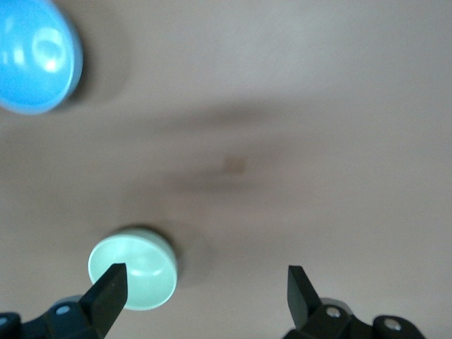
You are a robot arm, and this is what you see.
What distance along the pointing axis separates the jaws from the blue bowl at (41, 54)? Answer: 21.2 centimeters.
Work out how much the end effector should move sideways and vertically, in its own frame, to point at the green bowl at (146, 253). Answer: 11.6 centimeters to the left, then 10.4 centimeters down.
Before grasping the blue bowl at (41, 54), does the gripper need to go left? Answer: Yes.
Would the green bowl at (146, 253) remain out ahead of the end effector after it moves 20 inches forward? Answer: No.
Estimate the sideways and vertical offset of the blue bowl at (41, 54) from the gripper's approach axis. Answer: 22.9 centimeters to the left, then 18.7 centimeters up.
